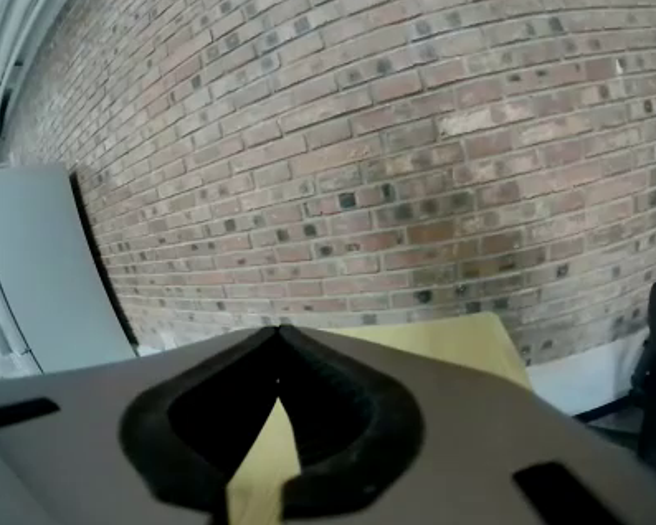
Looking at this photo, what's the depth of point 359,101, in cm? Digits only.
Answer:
50.8
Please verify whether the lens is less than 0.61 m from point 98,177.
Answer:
no
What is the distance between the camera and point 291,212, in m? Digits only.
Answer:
0.668
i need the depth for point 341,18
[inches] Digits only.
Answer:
16.6
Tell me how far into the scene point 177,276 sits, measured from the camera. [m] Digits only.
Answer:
0.898
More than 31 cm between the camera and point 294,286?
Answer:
yes
